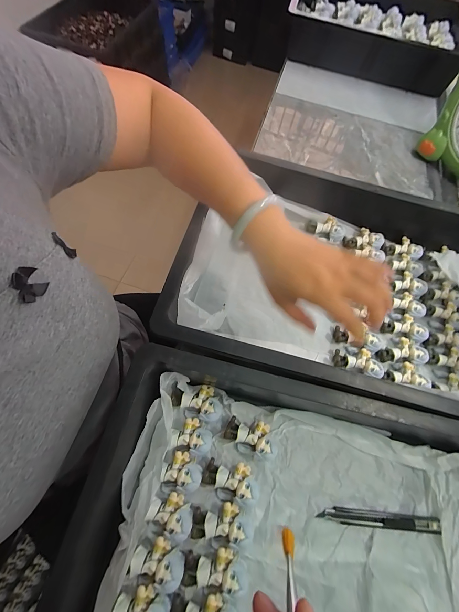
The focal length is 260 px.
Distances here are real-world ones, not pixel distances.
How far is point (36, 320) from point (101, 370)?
7.7 cm

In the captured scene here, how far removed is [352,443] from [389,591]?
0.135m

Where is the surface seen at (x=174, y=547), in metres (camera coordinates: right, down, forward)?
(-0.056, 0.248, 0.265)

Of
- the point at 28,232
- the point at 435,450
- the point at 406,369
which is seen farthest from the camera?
the point at 406,369

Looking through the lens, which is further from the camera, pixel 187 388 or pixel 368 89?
pixel 368 89

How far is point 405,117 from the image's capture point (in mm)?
620

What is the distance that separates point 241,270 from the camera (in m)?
0.371

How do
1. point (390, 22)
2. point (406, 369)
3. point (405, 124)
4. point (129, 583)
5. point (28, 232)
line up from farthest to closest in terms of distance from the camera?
point (390, 22), point (405, 124), point (406, 369), point (129, 583), point (28, 232)

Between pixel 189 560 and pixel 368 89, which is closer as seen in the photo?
pixel 189 560

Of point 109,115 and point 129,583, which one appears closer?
point 109,115

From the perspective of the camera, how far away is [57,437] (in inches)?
8.31

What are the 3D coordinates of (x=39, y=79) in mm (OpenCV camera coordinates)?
(-134, -159, 181)

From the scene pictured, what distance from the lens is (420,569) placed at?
27.5 cm

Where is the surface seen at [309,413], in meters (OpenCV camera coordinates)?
(0.099, 0.131, 0.316)

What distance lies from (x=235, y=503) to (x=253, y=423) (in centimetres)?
8.2

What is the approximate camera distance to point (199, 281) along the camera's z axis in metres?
0.379

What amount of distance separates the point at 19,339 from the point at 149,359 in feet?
0.352

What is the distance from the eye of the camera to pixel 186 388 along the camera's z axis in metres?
0.315

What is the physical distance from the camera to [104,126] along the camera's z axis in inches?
8.97

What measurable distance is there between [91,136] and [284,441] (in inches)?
14.85

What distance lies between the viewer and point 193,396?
0.311m

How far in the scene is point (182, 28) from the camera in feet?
6.216

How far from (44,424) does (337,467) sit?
12.20 inches
